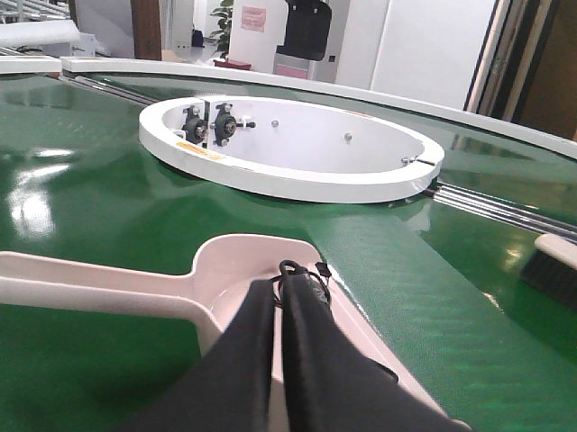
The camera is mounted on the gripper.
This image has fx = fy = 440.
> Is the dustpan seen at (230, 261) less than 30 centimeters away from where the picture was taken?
Nope.
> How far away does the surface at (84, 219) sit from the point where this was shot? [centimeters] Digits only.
50.4
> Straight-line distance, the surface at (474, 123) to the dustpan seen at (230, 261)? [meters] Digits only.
1.300
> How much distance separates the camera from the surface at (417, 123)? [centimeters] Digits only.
140.7
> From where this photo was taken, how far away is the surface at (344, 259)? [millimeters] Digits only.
504
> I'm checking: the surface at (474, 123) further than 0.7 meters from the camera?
Yep.
